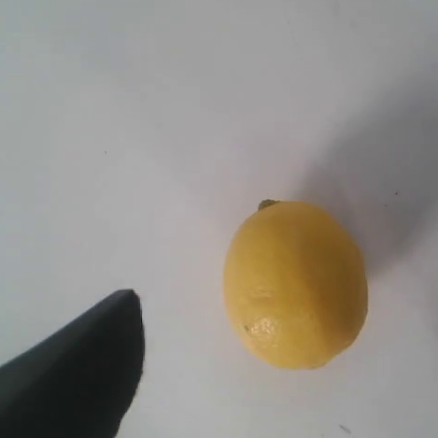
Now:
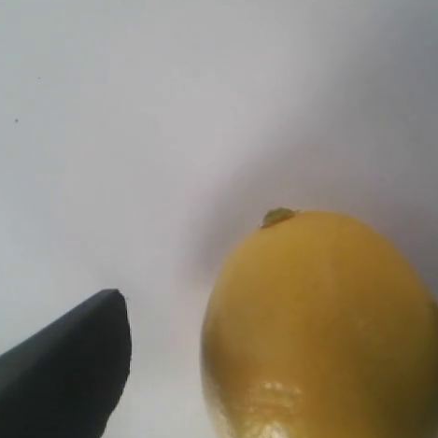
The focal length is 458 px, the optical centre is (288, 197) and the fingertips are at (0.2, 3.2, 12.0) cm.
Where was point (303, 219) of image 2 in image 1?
[280, 205]
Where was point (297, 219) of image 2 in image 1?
[277, 204]
